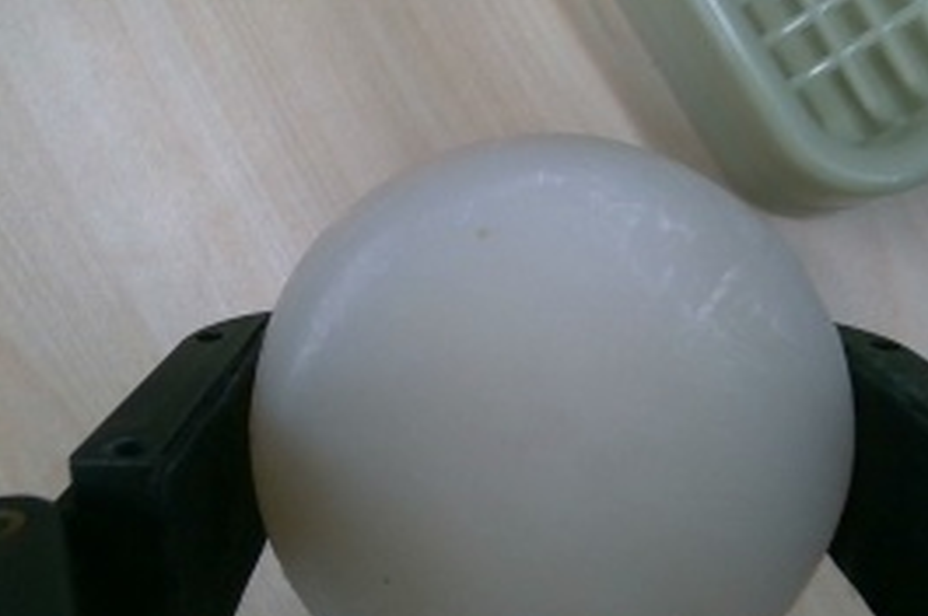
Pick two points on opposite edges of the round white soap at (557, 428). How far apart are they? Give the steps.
Real size ~ 6.1 cm
Edge pixels: (253, 428), (849, 428)
Size in the image = 849 - 253 = 596 px
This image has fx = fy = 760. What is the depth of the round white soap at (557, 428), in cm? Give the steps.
Depth = focal length * real size / size in the image = 760 * 6.1 / 596 = 7.8 cm
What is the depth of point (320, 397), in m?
0.08
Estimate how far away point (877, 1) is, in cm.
14.3
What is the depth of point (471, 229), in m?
0.07
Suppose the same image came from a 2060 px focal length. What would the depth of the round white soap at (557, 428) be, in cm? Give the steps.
Depth = focal length * real size / size in the image = 2060 * 6.1 / 596 = 21.1 cm
